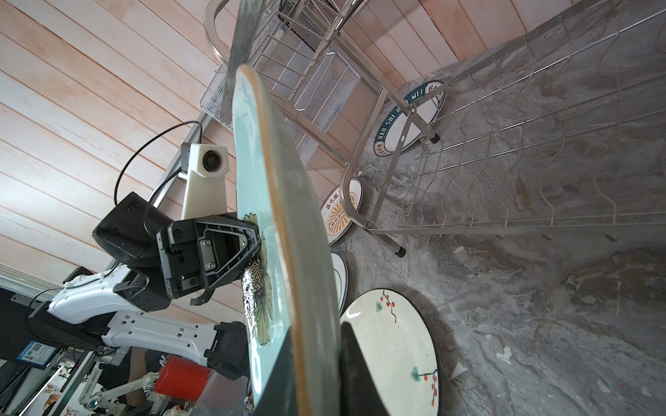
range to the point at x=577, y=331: 7.6 inches
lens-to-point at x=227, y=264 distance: 8.1 inches
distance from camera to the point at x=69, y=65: 22.1 inches
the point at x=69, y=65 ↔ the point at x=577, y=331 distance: 38.9 inches
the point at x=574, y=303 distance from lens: 8.0 inches
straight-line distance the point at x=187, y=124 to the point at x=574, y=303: 31.8 inches
